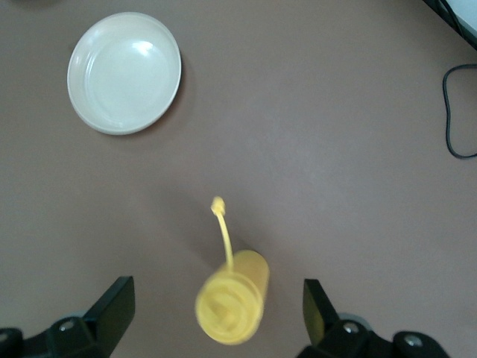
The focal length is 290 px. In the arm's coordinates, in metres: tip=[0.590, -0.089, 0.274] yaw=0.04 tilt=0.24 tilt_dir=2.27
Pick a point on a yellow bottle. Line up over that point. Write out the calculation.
Yellow bottle: pixel (231, 297)
Spot straight below the gripper: (259, 233)
Gap right in the image ≈ -0.015 m
Gap up in the image ≈ -0.044 m
Image right, in the arm's axes = (cos(yaw), sin(yaw)) = (cos(0.04), sin(0.04)) = (0.999, 0.040)
Image up, in the arm's axes = (-sin(yaw), cos(yaw)) = (-0.040, 0.999)
Move = gap right · image right + gap up · image up = -0.015 · (0.999, 0.040) + (-0.044) · (-0.040, 0.999) = (-0.013, -0.045) m
Goal = tip + move = (0.590, -0.089) + (-0.013, -0.045) = (0.577, -0.134) m
Length of the move = √((-0.013)² + (-0.045)²) = 0.047 m
Already lined up (within 0.02 m)? 0.047 ≥ 0.02, so no
